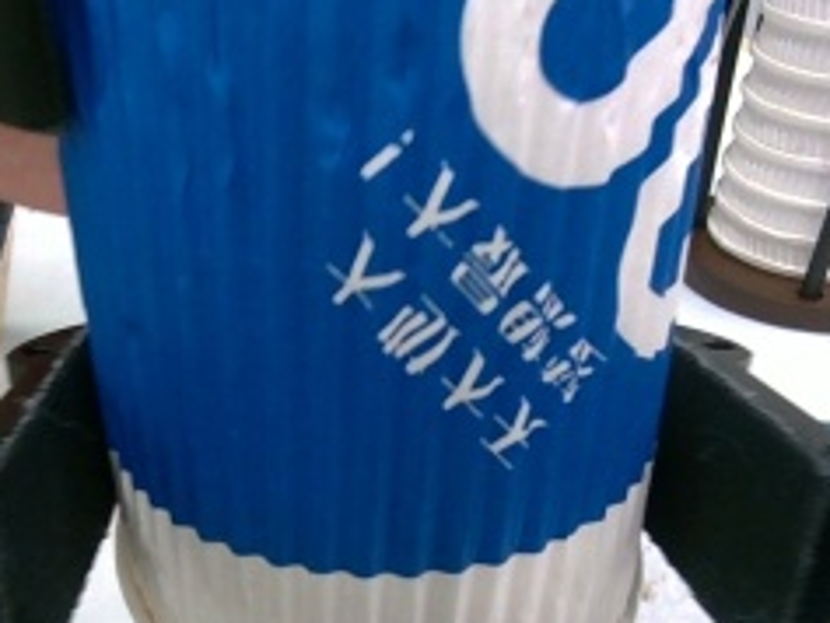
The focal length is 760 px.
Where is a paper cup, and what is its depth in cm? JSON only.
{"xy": [383, 201], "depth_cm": 6.0}
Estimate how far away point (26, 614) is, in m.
0.081
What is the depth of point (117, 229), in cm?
7.0
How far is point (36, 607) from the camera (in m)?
0.084
